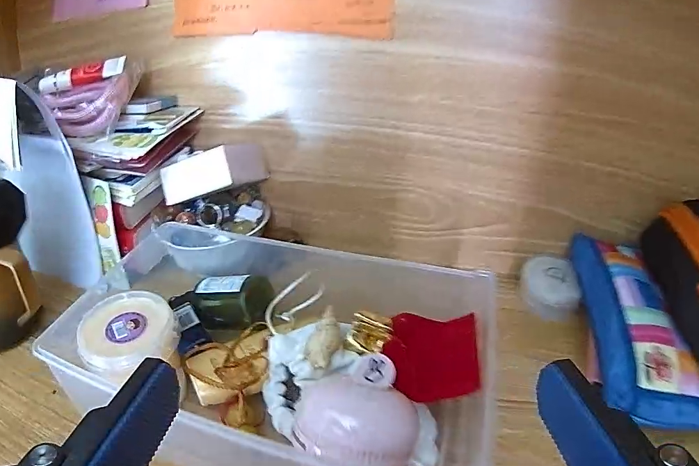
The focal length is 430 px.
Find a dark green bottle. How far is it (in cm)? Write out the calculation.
Position in the image: (231, 301)
Edge pixels: (219, 276), (227, 329)
Size in pixels = sqrt((227 - 219)^2 + (329 - 276)^2) = 54 px
True size: about 3.9 cm
Depth = focal length * true size / size in pixels = 430 * 3.9 / 54 = 31.1 cm
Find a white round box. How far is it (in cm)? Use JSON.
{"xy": [551, 287], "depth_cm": 35.2}
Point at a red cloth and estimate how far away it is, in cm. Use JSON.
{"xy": [436, 353], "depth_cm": 23.7}
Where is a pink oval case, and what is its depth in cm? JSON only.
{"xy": [359, 426], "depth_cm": 17.8}
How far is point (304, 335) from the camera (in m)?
0.254
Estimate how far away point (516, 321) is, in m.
0.354
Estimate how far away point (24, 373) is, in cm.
25.9
